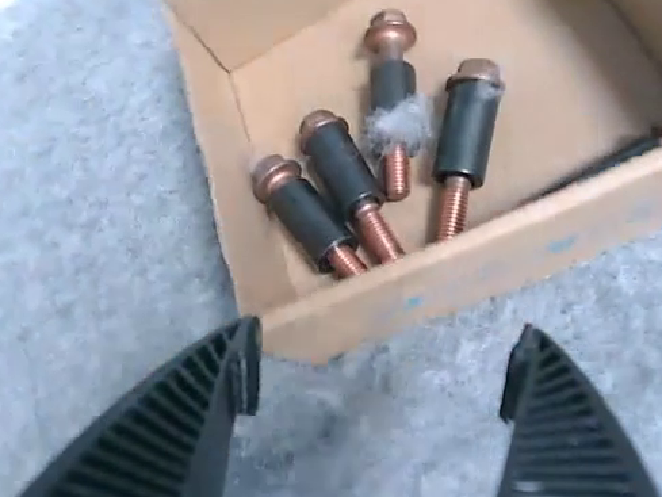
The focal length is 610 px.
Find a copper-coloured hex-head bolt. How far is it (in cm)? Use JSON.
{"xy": [290, 197], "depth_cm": 22.2}
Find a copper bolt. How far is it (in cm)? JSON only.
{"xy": [381, 241], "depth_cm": 20.7}
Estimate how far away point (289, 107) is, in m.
0.26
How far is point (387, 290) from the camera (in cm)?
16.6
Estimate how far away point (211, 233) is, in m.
0.25
